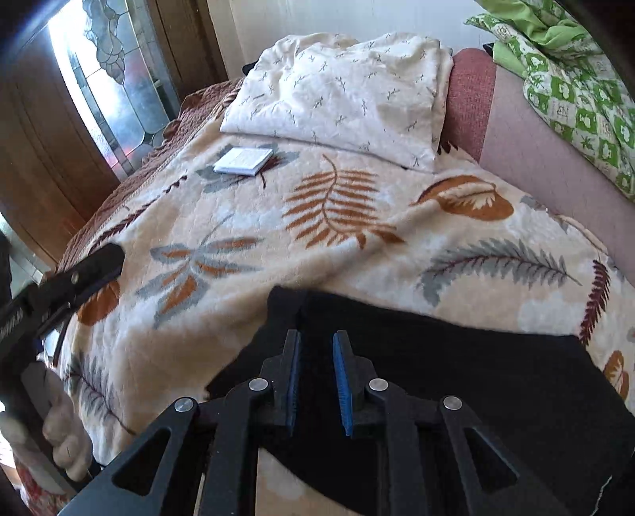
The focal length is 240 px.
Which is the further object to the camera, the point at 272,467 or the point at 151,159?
the point at 151,159

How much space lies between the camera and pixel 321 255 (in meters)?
0.220

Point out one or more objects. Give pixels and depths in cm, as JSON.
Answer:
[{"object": "black pants", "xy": [476, 377], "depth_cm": 15.6}, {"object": "leaf-patterned blanket", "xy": [246, 222], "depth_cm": 27.6}]

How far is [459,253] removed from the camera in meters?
0.230

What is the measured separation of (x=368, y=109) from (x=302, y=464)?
412mm

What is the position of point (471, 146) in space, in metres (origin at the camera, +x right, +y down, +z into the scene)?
(0.270, -0.219, 0.313)

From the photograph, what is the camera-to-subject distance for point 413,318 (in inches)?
7.39

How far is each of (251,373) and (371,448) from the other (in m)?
0.107

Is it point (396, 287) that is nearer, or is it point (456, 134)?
point (396, 287)

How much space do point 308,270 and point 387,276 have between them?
76 mm

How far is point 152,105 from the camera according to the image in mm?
574

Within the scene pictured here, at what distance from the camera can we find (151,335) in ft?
0.570

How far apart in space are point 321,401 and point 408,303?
115mm

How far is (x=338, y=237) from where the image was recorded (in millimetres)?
251

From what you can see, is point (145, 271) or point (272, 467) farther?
point (145, 271)

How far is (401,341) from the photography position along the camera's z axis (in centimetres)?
17.8

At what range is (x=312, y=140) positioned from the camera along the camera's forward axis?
0.338 m

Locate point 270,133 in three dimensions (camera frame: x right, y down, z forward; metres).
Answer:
(-0.074, -0.235, 0.357)
